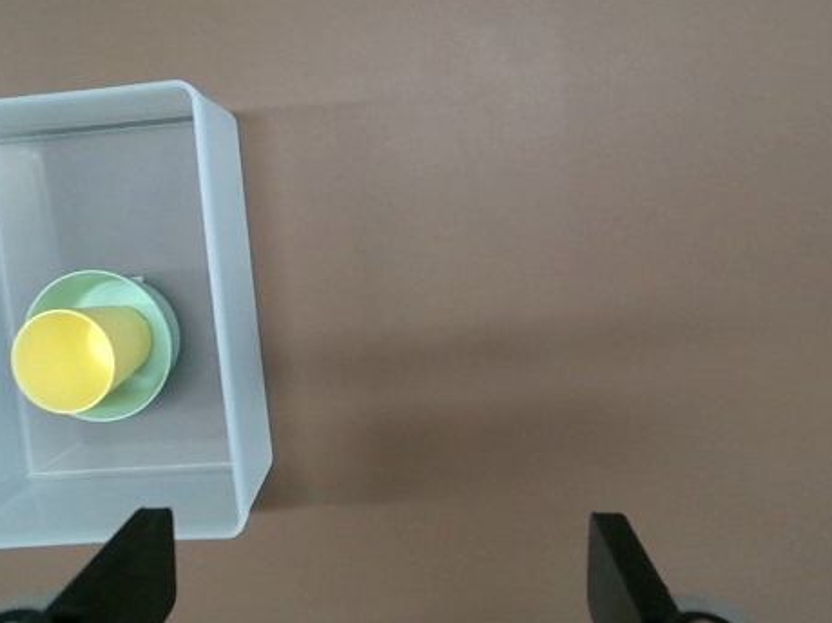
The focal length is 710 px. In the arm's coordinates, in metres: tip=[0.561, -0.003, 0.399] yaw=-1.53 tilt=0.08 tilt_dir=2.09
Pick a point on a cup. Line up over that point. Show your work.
Cup: at (71, 361)
Spot straight below the gripper: (455, 270)
Error right in the picture ≈ -0.284 m
Error up in the picture ≈ -0.055 m
Picture right, in the arm's axes = (cos(yaw), sin(yaw)) = (cos(-1.53), sin(-1.53)) = (0.041, -0.999)
Picture up, in the arm's axes = (-sin(yaw), cos(yaw)) = (0.999, 0.041)
Move = error right × picture right + error up × picture up = -0.284 × (0.041, -0.999) + (-0.055) × (0.999, 0.041) = (-0.067, 0.281) m
New position = tip + move = (0.561, -0.003) + (-0.067, 0.281) = (0.494, 0.278) m
Distance to move = √((-0.067)² + 0.281²) = 0.289 m
Lined up already (within 0.02 m)? 0.289 ≥ 0.02, so no
